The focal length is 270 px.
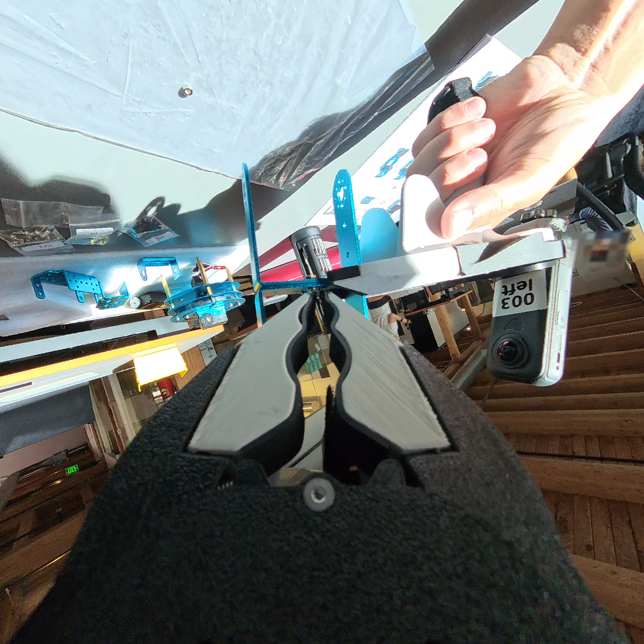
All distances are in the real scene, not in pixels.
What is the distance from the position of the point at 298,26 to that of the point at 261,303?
0.533 ft

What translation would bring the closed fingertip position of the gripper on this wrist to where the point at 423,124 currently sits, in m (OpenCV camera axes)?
(0.109, -0.195, 0.136)

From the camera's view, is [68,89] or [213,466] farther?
[68,89]

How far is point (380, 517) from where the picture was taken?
0.158 ft

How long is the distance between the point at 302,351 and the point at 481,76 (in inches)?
12.33

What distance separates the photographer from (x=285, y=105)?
8.07 inches

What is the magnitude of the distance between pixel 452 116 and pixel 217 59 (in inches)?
5.74

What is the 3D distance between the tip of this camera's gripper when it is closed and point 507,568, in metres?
0.126

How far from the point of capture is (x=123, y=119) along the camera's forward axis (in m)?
0.173

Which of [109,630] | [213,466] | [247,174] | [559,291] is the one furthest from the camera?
[559,291]

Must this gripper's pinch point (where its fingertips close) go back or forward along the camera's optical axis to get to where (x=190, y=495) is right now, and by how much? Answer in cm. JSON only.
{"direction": "back", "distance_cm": 9.8}

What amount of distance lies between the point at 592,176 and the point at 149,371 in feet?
10.710

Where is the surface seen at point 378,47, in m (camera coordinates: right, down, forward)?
(0.039, -0.188, 0.185)

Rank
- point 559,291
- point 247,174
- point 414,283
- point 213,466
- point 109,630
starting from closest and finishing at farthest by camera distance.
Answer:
point 109,630
point 213,466
point 414,283
point 247,174
point 559,291

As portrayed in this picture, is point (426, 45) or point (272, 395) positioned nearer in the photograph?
point (272, 395)

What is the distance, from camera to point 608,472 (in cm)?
265.2

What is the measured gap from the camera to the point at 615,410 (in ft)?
11.295

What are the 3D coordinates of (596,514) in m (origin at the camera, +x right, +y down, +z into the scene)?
(2.634, 1.849, 2.592)

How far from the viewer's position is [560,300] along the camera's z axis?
0.187 meters

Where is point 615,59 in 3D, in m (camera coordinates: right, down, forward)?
(0.164, -0.146, 0.151)

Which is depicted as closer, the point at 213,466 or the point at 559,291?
the point at 213,466

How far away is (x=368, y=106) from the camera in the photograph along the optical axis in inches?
9.24

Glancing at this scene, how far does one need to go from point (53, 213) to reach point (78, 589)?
29.6 centimetres

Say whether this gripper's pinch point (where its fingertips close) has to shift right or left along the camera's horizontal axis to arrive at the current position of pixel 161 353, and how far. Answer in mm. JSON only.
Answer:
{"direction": "left", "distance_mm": 777}

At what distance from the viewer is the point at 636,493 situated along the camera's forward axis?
2549 millimetres

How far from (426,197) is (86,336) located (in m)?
1.303

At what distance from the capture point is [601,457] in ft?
10.566
